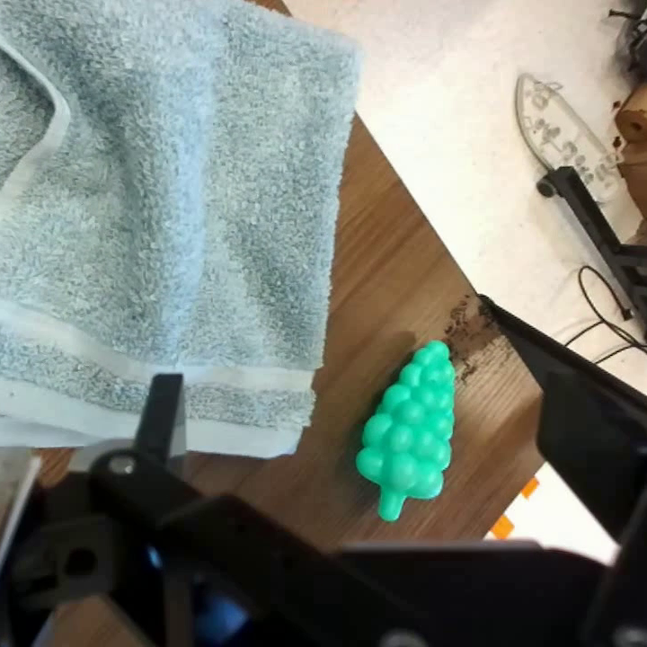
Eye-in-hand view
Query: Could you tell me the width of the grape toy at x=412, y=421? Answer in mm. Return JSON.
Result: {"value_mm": 37}
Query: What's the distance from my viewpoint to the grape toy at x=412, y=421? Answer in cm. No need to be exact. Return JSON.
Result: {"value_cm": 28}
